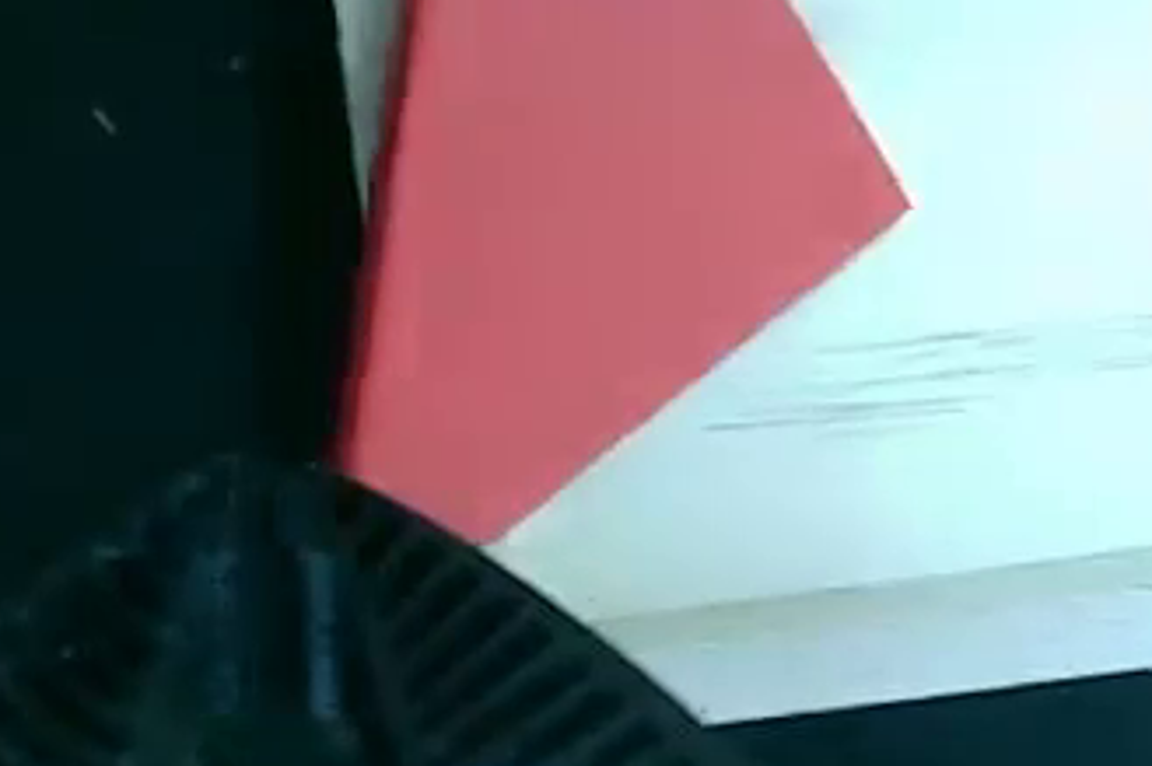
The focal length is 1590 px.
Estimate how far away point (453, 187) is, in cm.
14.3
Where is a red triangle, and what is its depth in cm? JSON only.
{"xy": [597, 82], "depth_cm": 14.2}
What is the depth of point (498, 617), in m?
0.110
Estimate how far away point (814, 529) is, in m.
0.160
